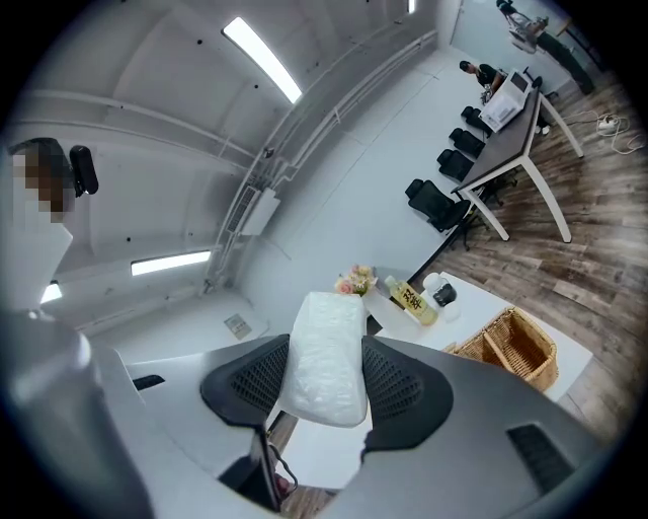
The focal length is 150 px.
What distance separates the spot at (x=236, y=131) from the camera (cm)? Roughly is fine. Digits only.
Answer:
165
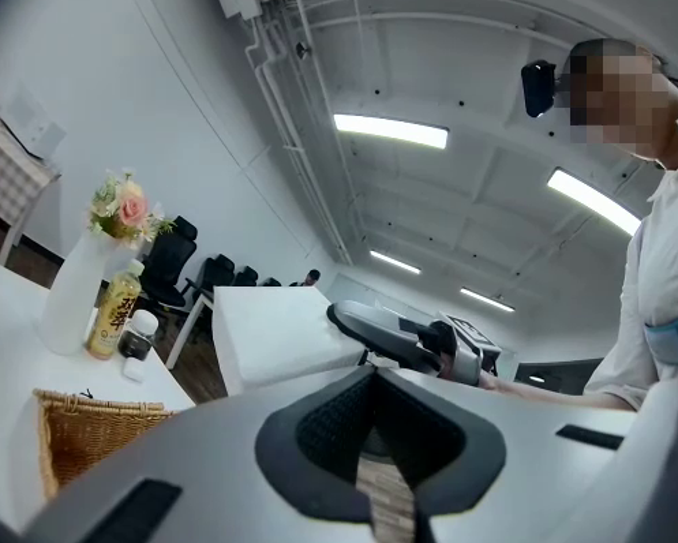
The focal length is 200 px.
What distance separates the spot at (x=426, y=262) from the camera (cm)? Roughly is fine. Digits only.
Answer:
496
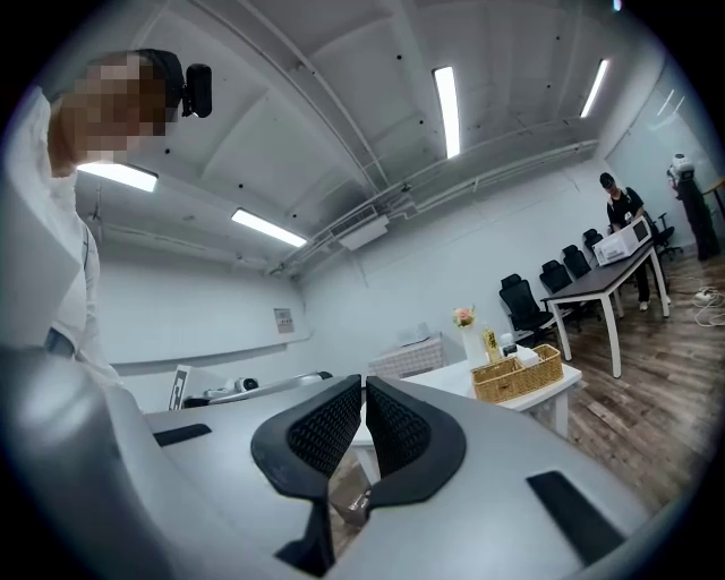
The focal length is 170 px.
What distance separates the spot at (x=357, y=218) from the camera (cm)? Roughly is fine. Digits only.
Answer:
260
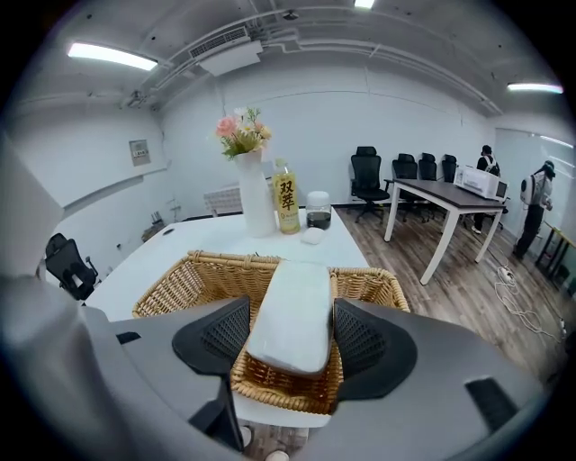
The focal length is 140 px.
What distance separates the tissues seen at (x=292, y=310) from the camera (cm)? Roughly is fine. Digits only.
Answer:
9
